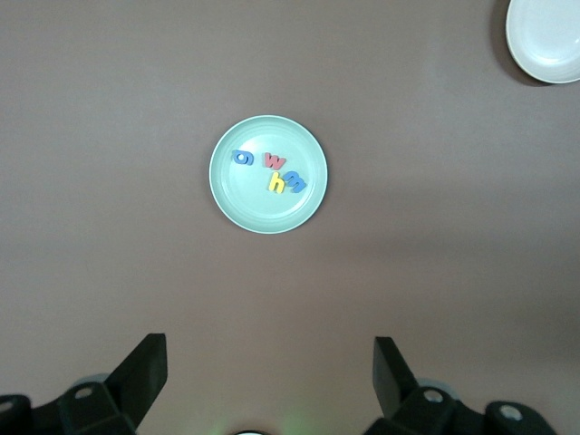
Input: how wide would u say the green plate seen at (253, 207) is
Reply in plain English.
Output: It measures about 20.0 centimetres.
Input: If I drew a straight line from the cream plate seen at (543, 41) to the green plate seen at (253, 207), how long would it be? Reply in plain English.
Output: They're about 56.5 centimetres apart.
